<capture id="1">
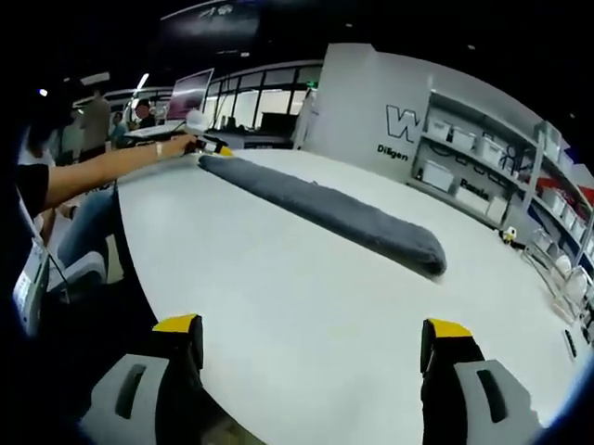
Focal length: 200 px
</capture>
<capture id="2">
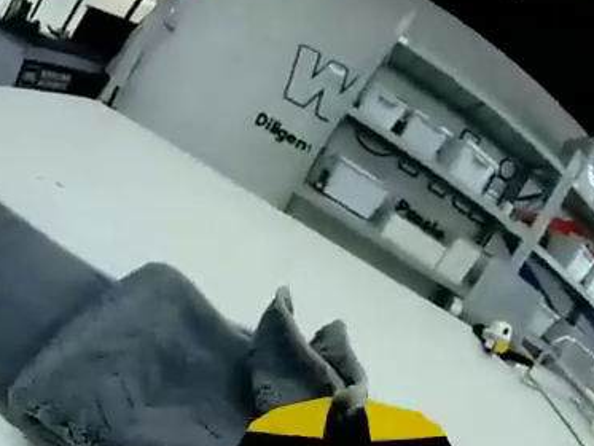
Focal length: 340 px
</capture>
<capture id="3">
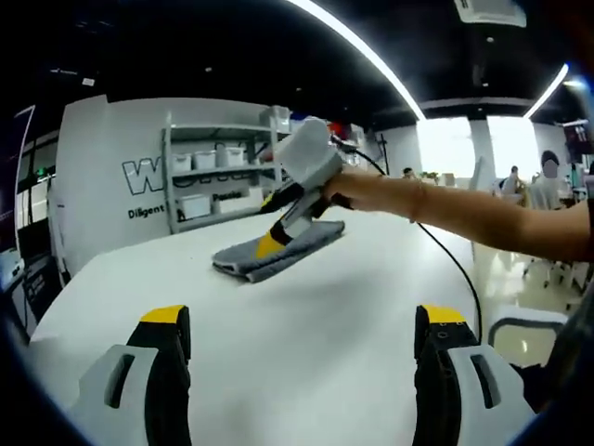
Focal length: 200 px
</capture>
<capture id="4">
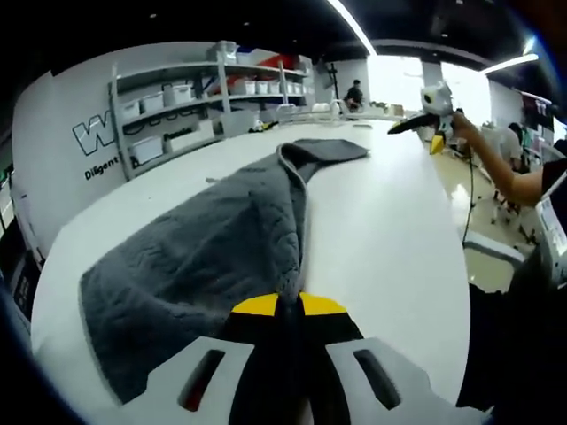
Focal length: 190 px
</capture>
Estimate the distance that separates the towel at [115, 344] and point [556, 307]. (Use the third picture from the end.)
roughly 3.64 m
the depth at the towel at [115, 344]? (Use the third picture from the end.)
roughly 0.18 m
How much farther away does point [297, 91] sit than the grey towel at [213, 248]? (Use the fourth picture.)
roughly 3.39 m
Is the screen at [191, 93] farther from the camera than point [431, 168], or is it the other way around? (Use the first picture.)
point [431, 168]
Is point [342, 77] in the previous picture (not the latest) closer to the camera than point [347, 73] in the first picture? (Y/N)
N
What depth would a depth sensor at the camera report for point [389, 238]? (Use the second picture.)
roughly 2.16 m
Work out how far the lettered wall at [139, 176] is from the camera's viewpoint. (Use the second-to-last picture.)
roughly 1.87 m
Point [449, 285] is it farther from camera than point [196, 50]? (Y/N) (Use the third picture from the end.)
N
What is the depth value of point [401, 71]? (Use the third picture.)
roughly 2.70 m
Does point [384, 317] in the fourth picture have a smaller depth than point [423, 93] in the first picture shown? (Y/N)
Y
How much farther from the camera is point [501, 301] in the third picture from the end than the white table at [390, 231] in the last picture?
1.56 m
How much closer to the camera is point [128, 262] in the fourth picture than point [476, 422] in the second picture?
0.21 m
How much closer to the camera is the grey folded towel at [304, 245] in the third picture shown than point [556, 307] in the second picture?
2.10 m
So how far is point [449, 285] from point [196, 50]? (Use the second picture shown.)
roughly 2.57 m
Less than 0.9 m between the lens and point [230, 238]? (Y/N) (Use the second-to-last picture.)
Y
